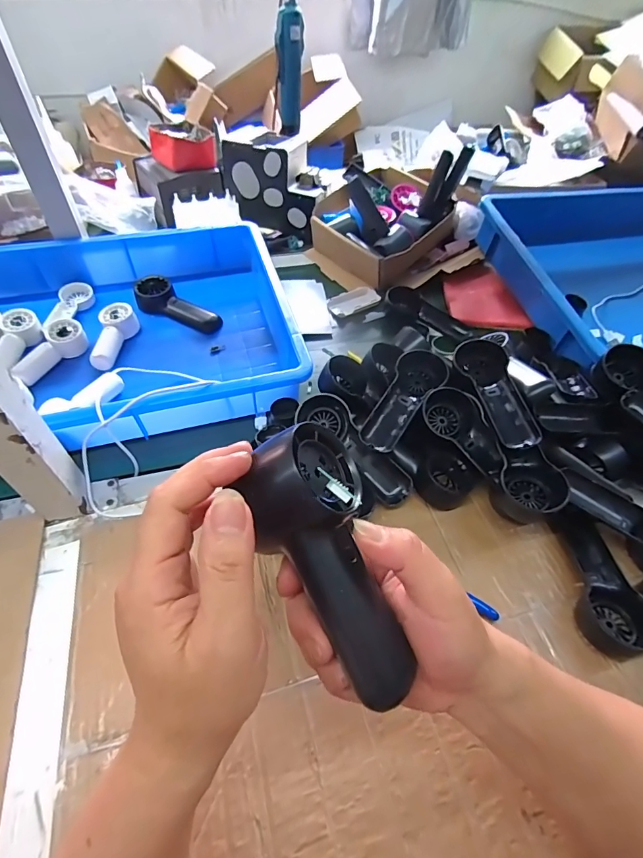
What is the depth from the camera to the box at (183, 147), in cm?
80.5
